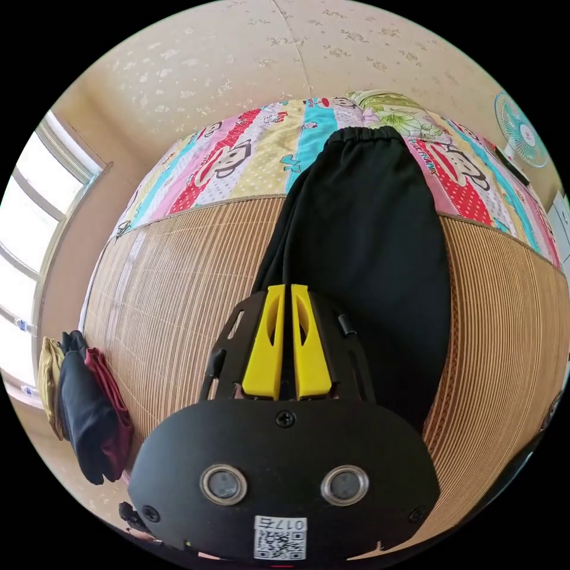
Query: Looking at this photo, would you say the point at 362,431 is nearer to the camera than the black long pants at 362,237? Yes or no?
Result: yes
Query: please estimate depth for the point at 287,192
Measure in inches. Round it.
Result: 9
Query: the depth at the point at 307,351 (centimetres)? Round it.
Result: 8
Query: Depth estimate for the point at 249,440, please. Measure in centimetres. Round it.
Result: 4
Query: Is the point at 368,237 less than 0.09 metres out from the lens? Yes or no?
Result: no
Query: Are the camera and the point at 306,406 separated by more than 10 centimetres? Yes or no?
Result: no
